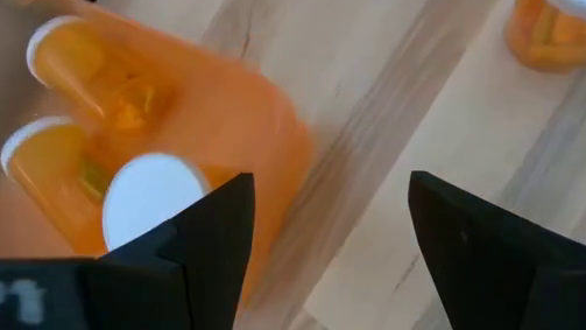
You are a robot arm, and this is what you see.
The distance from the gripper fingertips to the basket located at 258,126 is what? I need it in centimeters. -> About 9.6cm.
